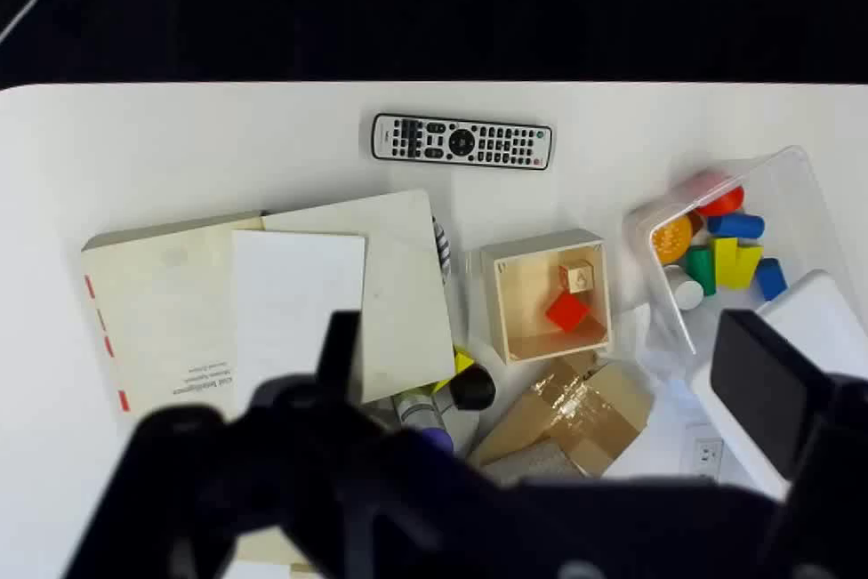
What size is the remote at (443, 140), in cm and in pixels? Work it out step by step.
True span ≈ 20.5 cm
Edge pixels: (371, 135), (550, 148)
Span in pixels = √((550 - 371)² + (148 - 135)²) = 179 px
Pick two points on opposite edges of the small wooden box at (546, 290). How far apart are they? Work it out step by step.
True span ≈ 14.3 cm
Edge pixels: (539, 236), (555, 354)
Span in pixels = √((555 - 539)² + (354 - 236)²) = 119 px
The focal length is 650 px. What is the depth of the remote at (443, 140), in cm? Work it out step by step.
Distance = focal length · true span / span in pixels = 650 · 20.5 / 179 = 74.4 cm
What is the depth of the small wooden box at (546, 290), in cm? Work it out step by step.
Distance = focal length · true span / span in pixels = 650 · 14.3 / 119 = 78.1 cm
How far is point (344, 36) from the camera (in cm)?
142.2
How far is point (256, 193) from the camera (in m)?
0.73
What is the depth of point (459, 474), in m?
0.09
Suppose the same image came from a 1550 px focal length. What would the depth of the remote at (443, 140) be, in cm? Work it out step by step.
Distance = focal length · true span / span in pixels = 1550 · 20.5 / 179 = 177.5 cm
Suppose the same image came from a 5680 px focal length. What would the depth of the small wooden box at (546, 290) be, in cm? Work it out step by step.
Distance = focal length · true span / span in pixels = 5680 · 14.3 / 119 = 682.6 cm
